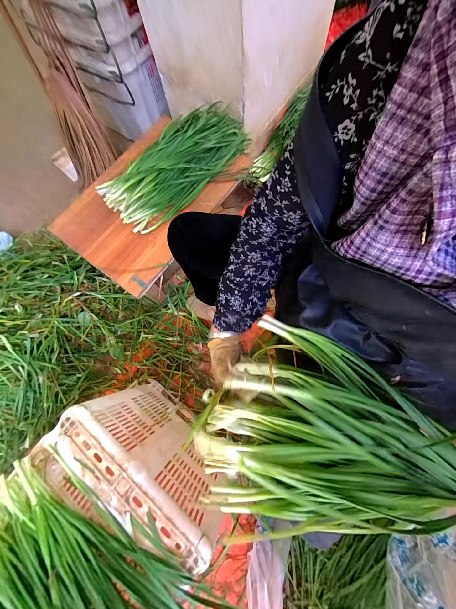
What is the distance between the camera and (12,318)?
0.700m

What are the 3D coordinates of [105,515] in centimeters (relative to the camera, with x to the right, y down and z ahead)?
(-21.7, 37.4, 39.9)

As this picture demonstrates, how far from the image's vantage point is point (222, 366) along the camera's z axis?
1.240ft

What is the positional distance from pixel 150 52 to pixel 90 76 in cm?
23.3

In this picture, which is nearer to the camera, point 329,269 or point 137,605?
point 329,269

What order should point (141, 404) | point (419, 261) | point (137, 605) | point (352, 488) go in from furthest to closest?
point (141, 404) → point (137, 605) → point (352, 488) → point (419, 261)

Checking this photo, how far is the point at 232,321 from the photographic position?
1.281ft

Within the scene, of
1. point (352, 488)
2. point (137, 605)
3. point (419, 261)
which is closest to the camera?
point (419, 261)

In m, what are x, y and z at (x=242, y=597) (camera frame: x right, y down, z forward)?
(0.038, 0.755, 0.580)

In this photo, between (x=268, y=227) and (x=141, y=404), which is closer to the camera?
(x=268, y=227)

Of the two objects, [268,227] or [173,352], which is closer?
[268,227]

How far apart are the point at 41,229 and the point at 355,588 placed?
4.983 feet

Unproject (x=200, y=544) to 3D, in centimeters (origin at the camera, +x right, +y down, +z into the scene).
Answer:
(-4.6, 40.7, 38.2)

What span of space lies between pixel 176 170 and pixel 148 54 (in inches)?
18.15

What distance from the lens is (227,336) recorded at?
0.399 meters

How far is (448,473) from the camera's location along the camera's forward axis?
28.5 cm

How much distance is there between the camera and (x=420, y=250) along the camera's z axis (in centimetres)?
17.8

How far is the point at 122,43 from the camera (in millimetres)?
672

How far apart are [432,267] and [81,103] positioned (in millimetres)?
1001

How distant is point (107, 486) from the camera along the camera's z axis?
40.9 cm

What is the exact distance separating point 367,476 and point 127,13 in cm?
118.8

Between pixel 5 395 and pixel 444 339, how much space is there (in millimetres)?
1052

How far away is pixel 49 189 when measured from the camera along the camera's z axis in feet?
3.363
